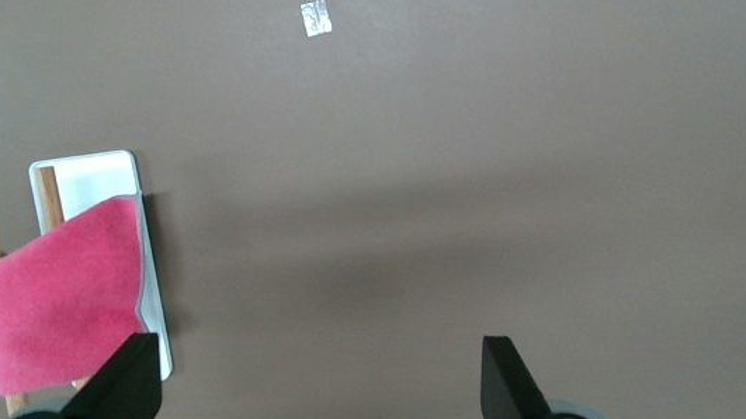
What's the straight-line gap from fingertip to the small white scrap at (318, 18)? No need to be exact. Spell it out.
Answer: four hundred four millimetres
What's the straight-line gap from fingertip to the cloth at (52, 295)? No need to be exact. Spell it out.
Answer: three hundred sixty-seven millimetres
